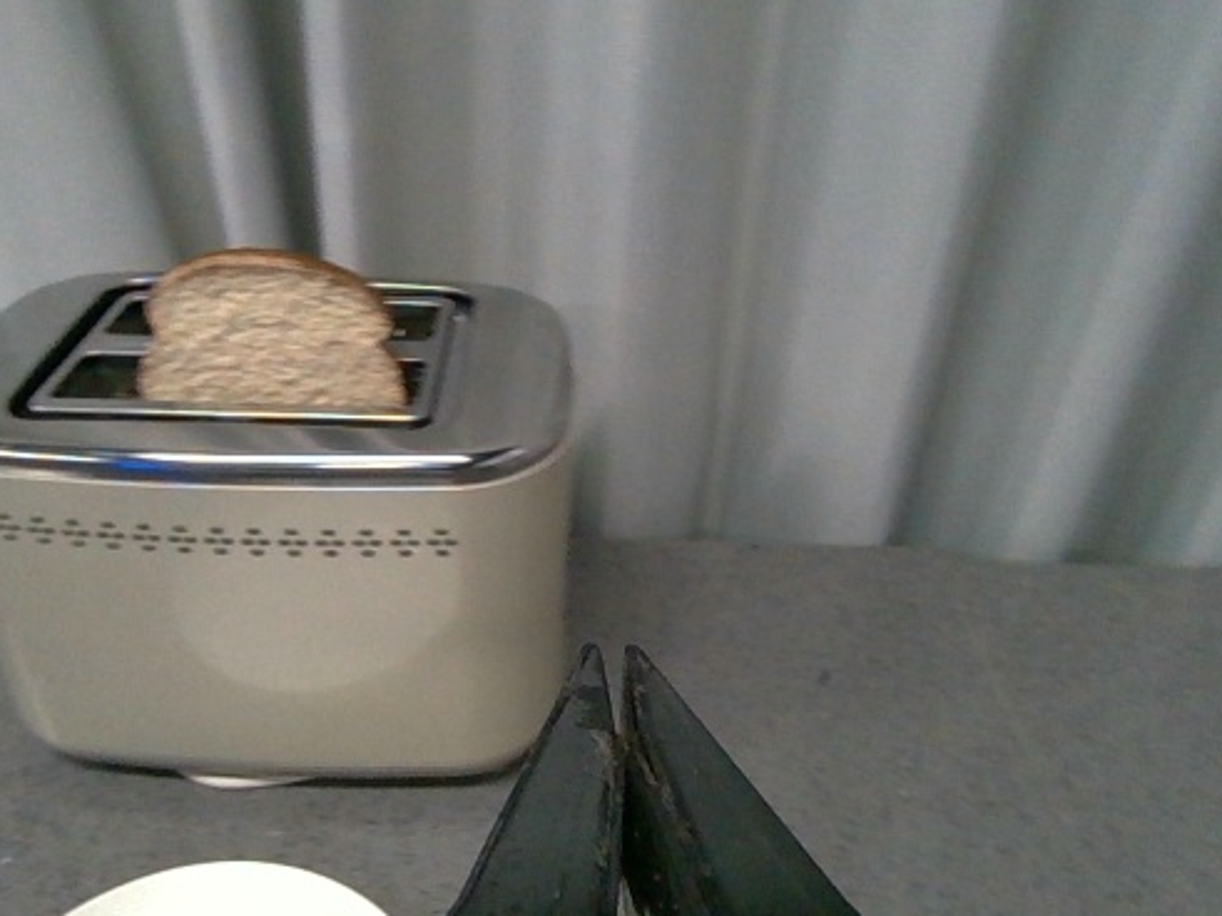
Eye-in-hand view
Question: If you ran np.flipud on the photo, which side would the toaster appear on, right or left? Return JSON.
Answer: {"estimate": "left"}

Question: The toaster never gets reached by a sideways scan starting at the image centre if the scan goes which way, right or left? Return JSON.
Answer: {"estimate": "right"}

